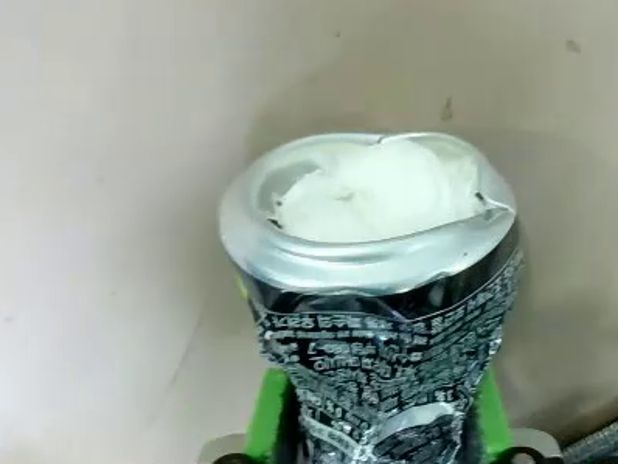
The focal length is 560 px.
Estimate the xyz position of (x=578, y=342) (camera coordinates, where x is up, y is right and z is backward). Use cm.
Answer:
(-3.5, 8.7, -16.7)

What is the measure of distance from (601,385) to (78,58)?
19.3 centimetres

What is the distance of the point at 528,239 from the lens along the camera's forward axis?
14.6 centimetres

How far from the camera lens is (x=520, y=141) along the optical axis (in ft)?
0.429

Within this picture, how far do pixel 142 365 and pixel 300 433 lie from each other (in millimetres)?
67

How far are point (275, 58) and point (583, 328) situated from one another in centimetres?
12.4

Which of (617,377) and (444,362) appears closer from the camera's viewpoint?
(444,362)

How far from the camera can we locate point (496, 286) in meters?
0.102

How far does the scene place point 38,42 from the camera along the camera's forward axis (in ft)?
0.384

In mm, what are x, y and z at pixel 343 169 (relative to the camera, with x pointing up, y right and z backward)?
(12, 6, -107)

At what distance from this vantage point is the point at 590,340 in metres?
0.166

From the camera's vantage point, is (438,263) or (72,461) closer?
(438,263)

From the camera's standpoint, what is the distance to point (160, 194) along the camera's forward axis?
0.454 ft

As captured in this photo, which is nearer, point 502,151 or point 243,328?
point 502,151

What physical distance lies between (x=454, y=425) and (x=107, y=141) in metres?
0.104

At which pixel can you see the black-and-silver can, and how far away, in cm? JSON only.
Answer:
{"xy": [373, 292], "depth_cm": 9.4}

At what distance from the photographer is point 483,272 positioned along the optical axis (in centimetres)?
9.7

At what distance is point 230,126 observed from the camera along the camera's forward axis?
129mm
